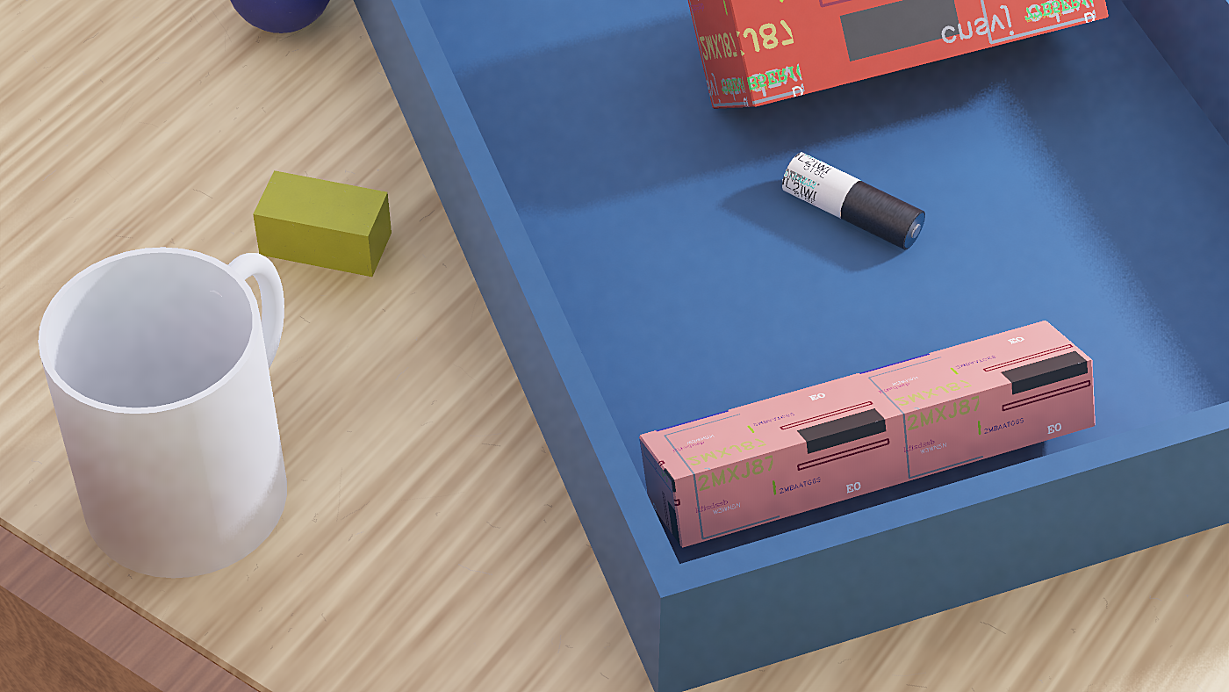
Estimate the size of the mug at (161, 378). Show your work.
True size ≈ 14.5 cm
Edges: (160, 247), (165, 577)
Size in pixels = √((165 − 160)² + (577 − 247)²) = 330 px
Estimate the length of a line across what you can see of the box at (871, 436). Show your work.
True size ≈ 5.4 cm
Edges: (854, 374), (886, 486)
Size in pixels = √((886 − 854)² + (486 − 374)²) = 116 px
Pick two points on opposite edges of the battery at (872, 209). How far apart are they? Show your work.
True size ≈ 7.3 cm
Edges: (787, 168), (919, 232)
Size in pixels = √((919 − 787)² + (232 − 168)²) = 147 px
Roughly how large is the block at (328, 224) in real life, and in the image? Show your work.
True size ≈ 6.6 cm
Edges: (254, 210), (389, 236)
Size in pixels = √((389 − 254)² + (236 − 210)²) = 137 px
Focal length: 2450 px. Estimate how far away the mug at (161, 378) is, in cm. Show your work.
Distance = focal length × true size / size in pixels = 2450 × 14.5 / 330 = 107.7 cm
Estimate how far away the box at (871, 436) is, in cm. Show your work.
Distance = focal length × true size / size in pixels = 2450 × 5.4 / 116 = 114.1 cm
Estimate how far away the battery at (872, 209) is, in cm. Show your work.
Distance = focal length × true size / size in pixels = 2450 × 7.3 / 147 = 121.7 cm
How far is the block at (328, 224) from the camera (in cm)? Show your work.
Distance = focal length × true size / size in pixels = 2450 × 6.6 / 137 = 118.0 cm
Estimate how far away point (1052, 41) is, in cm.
129.2
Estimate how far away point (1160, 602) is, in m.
1.064
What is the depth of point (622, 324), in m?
1.163
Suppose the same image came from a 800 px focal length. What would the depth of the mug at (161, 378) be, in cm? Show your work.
Distance = focal length × true size / size in pixels = 800 × 14.5 / 330 = 35.2 cm
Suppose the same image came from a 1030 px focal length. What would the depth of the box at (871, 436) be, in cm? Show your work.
Distance = focal length × true size / size in pixels = 1030 × 5.4 / 116 = 47.9 cm
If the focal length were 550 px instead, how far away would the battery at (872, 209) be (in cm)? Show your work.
Distance = focal length × true size / size in pixels = 550 × 7.3 / 147 = 27.3 cm
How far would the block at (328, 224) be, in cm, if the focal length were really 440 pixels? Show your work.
Distance = focal length × true size / size in pixels = 440 × 6.6 / 137 = 21.2 cm
